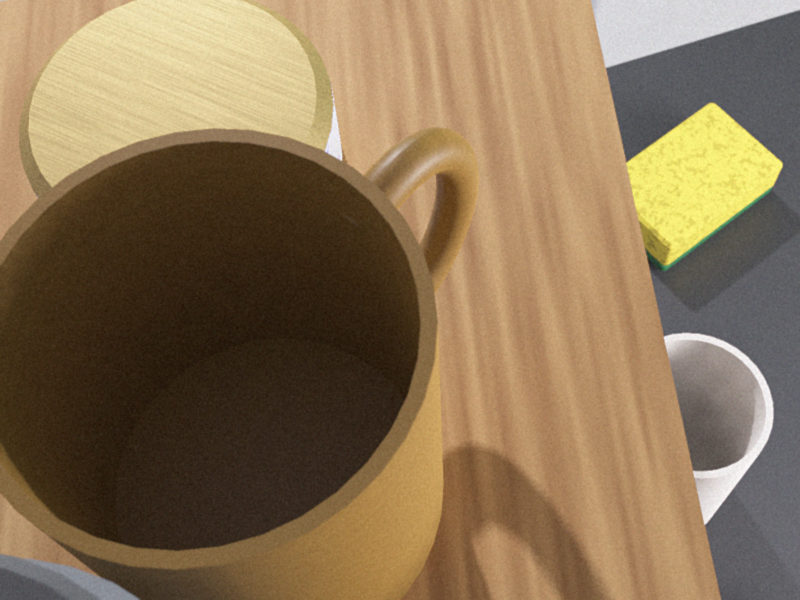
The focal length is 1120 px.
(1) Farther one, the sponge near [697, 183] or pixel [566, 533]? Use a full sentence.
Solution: Of the sponge near [697, 183] and pixel [566, 533], the one sitting further away is the sponge near [697, 183].
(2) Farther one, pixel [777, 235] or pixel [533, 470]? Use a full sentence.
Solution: Of pixel [777, 235] and pixel [533, 470], the one sitting further away is pixel [777, 235].
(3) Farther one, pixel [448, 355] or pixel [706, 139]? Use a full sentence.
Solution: Of pixel [448, 355] and pixel [706, 139], the one sitting further away is pixel [706, 139].
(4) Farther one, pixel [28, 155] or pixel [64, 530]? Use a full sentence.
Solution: Of pixel [28, 155] and pixel [64, 530], the one sitting further away is pixel [28, 155].
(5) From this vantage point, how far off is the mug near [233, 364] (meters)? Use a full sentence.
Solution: The camera sees the mug near [233, 364] at a depth of 0.30 m.
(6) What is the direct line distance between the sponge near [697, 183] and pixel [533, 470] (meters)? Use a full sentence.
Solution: The straight-line distance between the sponge near [697, 183] and pixel [533, 470] is 0.40 m.
